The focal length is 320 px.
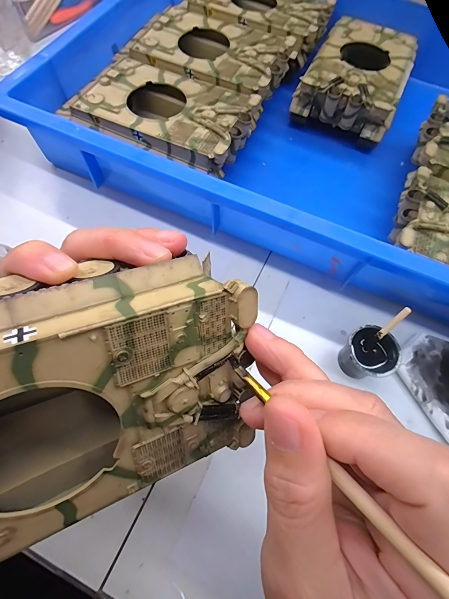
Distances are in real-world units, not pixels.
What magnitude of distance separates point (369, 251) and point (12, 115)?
0.980 feet

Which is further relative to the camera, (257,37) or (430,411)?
(257,37)

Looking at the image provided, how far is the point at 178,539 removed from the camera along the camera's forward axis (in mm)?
203

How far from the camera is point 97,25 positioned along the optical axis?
323mm

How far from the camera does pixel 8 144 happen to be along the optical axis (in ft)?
1.109

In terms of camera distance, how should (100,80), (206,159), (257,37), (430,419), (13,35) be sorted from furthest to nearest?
(13,35) → (257,37) → (100,80) → (206,159) → (430,419)

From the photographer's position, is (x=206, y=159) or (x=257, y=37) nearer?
(x=206, y=159)

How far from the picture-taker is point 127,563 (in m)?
0.197

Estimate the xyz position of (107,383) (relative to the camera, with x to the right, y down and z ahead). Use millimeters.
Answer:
(-42, 30, 114)

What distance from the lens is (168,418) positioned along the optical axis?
0.435 ft

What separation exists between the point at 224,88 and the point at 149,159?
13.5 centimetres

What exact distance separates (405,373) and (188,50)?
1.244 ft

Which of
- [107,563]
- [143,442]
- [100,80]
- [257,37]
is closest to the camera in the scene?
[143,442]

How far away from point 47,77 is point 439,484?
0.399 m

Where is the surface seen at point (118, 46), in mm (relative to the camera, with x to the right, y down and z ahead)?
(-118, -283, 354)

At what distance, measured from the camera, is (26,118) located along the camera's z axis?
0.846ft

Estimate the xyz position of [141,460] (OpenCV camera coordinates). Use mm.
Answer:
(-36, 69, 136)

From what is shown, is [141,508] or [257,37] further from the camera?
[257,37]

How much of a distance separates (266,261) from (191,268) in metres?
0.172

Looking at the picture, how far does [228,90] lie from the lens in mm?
307

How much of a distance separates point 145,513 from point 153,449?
0.349ft

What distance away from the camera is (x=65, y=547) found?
197 mm

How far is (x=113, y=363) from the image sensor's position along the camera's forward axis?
0.111m
